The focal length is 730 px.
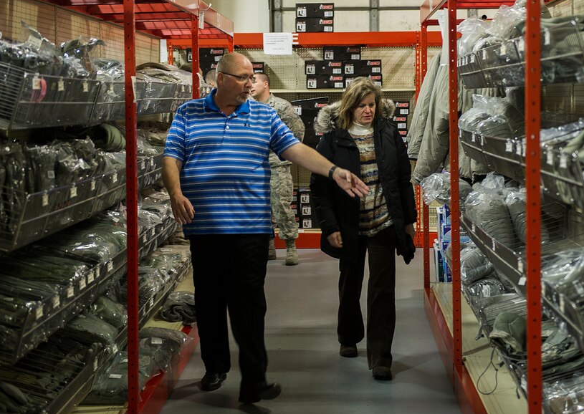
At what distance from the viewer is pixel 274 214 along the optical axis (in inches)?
292

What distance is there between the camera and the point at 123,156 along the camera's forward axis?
3546 millimetres

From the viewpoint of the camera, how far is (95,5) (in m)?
4.39

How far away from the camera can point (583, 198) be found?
73.2 inches

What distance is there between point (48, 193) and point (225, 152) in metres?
1.15

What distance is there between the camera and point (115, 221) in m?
3.71

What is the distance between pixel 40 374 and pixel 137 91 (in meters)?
1.55

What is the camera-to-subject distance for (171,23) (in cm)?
554

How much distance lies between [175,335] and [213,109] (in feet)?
4.83

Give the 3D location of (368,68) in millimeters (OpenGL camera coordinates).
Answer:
(850, 1538, -8081)

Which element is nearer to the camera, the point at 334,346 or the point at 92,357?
the point at 92,357

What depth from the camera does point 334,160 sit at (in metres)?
4.01

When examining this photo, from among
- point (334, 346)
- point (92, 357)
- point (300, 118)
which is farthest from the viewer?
point (300, 118)

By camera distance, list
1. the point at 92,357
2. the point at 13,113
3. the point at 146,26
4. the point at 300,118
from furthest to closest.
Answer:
the point at 300,118 → the point at 146,26 → the point at 92,357 → the point at 13,113

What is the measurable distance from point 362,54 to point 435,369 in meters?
5.05

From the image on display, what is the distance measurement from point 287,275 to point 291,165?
1.76 metres

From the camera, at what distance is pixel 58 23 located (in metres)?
4.02

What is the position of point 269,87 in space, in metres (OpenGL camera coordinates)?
(-0.26, 1.40, -8.54)

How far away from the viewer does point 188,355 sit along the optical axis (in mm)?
4452

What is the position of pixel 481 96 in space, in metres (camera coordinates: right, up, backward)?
(1.00, 0.58, -3.85)

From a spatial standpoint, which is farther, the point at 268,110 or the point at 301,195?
the point at 301,195

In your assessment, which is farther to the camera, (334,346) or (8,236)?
(334,346)

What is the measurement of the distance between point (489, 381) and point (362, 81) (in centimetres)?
171
